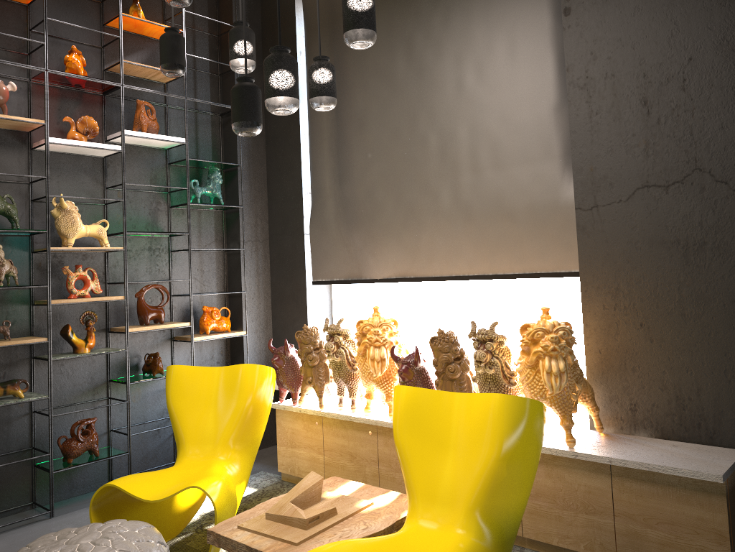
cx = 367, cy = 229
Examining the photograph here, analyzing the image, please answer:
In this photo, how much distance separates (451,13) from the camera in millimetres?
4153

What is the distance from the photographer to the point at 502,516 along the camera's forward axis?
2.39 m

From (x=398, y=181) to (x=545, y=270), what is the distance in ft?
4.05

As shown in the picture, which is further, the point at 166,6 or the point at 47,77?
the point at 166,6

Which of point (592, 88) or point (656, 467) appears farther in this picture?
point (592, 88)

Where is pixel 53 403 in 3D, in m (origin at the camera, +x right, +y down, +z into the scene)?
(-2.04, 1.13, 4.12)

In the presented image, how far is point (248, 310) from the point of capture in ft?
16.8

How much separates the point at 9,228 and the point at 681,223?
12.7 ft

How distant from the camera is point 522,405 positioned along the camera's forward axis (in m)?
2.42

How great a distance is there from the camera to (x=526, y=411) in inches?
95.1

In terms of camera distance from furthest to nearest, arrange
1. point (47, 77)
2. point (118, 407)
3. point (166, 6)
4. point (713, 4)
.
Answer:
point (166, 6) → point (118, 407) → point (47, 77) → point (713, 4)

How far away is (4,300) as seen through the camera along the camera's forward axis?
13.0 feet

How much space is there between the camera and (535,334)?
294 centimetres

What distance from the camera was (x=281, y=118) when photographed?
5.26 metres

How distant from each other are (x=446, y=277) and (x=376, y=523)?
1768 mm

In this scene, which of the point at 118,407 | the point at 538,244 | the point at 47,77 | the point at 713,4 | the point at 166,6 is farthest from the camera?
the point at 166,6

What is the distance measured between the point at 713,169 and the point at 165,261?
12.1 feet

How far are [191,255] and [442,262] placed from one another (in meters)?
1.85

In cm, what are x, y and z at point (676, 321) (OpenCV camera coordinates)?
(146, 43, 300)

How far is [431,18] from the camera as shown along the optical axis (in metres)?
4.26

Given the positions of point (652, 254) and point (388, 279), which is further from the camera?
point (388, 279)

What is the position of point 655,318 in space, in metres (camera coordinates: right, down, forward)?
(1.39, 0.43, 3.06)

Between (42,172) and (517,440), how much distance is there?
3.46 meters
